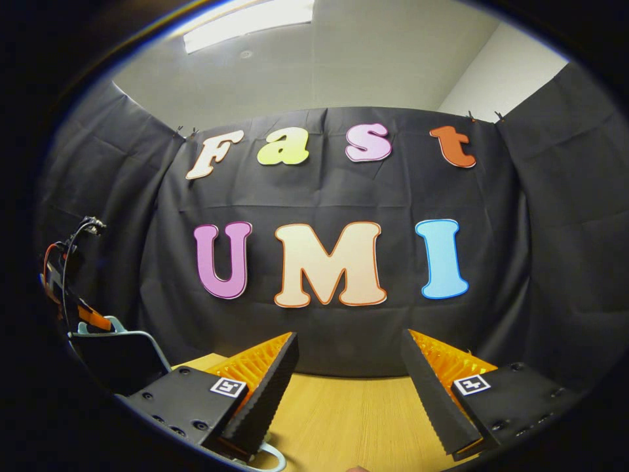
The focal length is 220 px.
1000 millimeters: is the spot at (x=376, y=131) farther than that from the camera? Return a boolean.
false

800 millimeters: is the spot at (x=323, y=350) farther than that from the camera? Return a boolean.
false

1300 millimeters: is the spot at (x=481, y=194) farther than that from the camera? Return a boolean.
false

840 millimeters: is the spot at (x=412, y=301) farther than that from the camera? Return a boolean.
false

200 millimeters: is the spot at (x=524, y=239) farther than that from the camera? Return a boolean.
true

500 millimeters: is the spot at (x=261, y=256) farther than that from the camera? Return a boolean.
true

